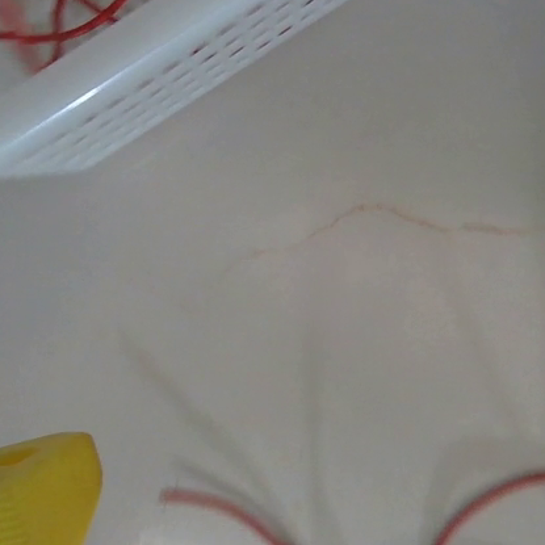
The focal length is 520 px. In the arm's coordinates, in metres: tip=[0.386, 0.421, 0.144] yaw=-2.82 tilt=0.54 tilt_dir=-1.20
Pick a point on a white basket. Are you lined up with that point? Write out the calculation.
White basket: at (198, 20)
Where the gripper would land: (363, 379)
Error right in the image: about -0.038 m
Error up in the image: about 0.095 m
Image right, in the arm's axes = (cos(yaw), sin(yaw)) = (cos(-2.82), sin(-2.82)) = (-0.949, -0.316)
Image up, in the arm's axes = (-sin(yaw), cos(yaw)) = (0.316, -0.949)
Move = error right * image right + error up * image up = -0.038 * (-0.949, -0.316) + 0.095 * (0.316, -0.949) = (0.066, -0.078) m
Goal = tip + move = (0.386, 0.421) + (0.066, -0.078) = (0.452, 0.343) m
Distance to move = sqrt(0.066^2 + (-0.078)^2) = 0.102 m
Lined up (within 0.02 m)? 0.102 >= 0.02, so no
